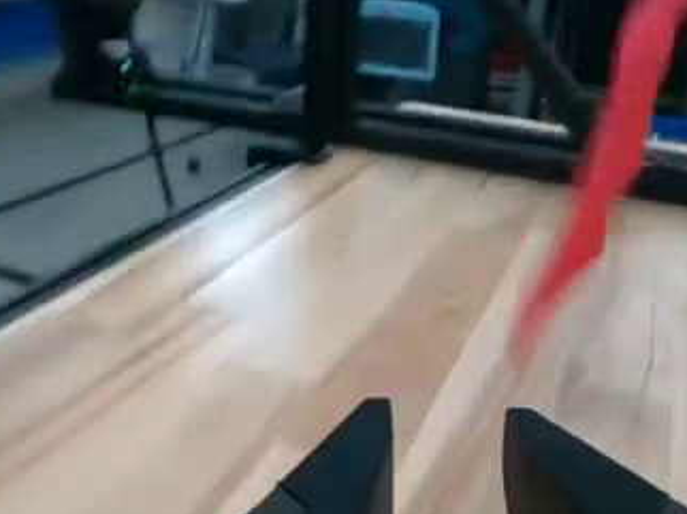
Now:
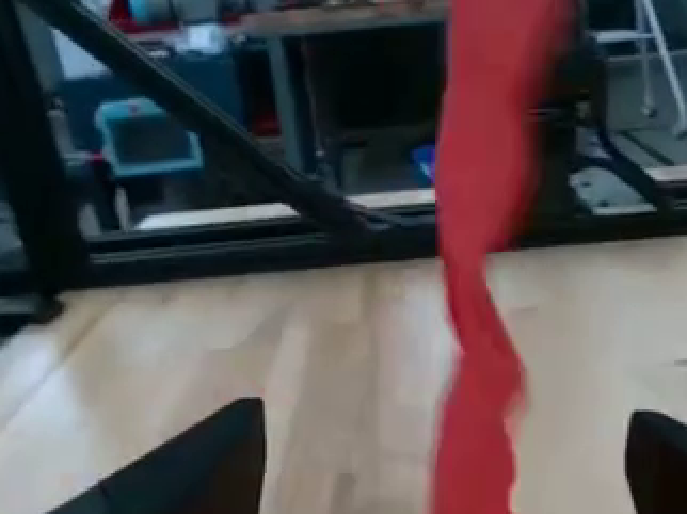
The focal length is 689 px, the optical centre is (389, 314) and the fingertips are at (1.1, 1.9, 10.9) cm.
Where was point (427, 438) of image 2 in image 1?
[658, 356]
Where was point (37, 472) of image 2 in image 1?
[273, 297]
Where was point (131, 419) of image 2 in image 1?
[377, 263]
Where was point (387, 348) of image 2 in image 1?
[627, 271]
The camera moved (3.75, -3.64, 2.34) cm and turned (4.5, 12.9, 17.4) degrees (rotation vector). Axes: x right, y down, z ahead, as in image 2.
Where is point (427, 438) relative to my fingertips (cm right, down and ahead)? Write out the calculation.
In image 1: (658, 356)
Lens distortion: small
Corrected for the turn = (658, 356) rotated by (-4.5, -12.9, -17.4) degrees = (502, 350)
Parallax in y = 350 - 438 = -88 px
Pixels from centre = 350 - 314 = 36 px
Depth = (focal length * move down - pixels from centre * move ahead) / parallax = (689 * (-3.64) - 36 * 2.34) / (-88) = (-2507.96 - 84.24) / (-88) = -2592.2 / (-88) = 29.5 cm
Right of the camera = (x - centre x) * depth / focal length = (427 - 389) * 29.5 / 689 = 1.6 cm
Down from the camera = (y - centre y) * depth / focal length = (438 - 314) * 29.5 / 689 = 5.3 cm
Offset = (right, down, depth) - fingertips = (1.6, 5.3, 29.5) - (1.1, 1.9, 10.9) = (0.5, 3.4, 18.6) cm
Is that point where the fingertips would close? no
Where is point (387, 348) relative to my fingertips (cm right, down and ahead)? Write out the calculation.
In image 1: (627, 271)
Lens distortion: small
Corrected for the turn = (627, 271) rotated by (-4.5, -12.9, -17.4) degrees = (451, 282)
Parallax in y = 282 - 348 = -66 px
Pixels from centre = 282 - 314 = -32 px
Depth = (focal length * move down - pixels from centre * move ahead) / parallax = (689 * (-3.64) - (-32) * 2.34) / (-66) = (-2507.96 - (-74.88)) / (-66) = -2433.08 / (-66) = 36.9 cm
Right of the camera = (x - centre x) * depth / focal length = (387 - 389) * 36.9 / 689 = -0.1 cm
Down from the camera = (y - centre y) * depth / focal length = (348 - 314) * 36.9 / 689 = 1.8 cm
Offset = (right, down, depth) - fingertips = (-0.1, 1.8, 36.9) - (1.1, 1.9, 10.9) = (-1.2, -0.1, 26.0) cm
Is that point where the fingertips would close? no
